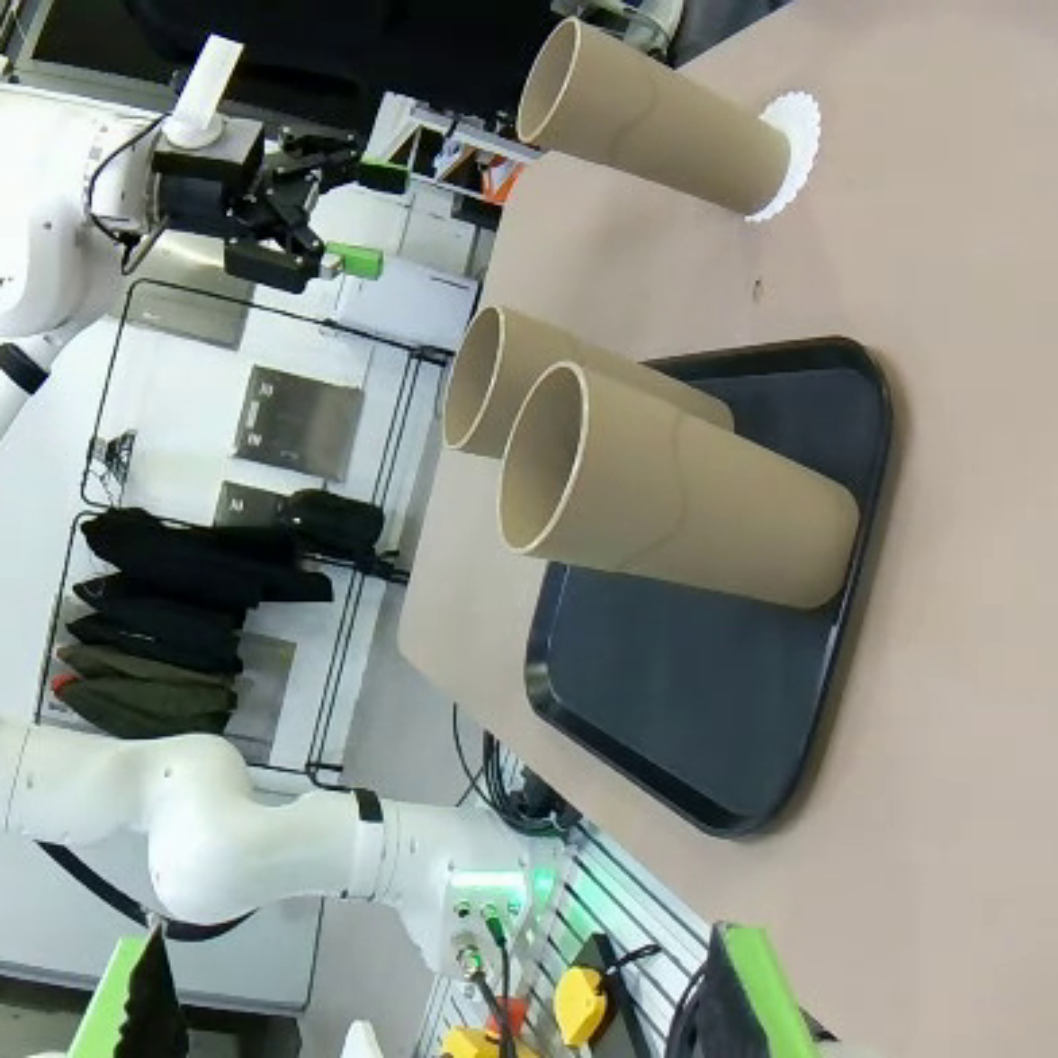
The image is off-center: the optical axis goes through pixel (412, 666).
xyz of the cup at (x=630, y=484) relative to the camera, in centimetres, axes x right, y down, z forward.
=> [8.8, -7.5, 38.4]
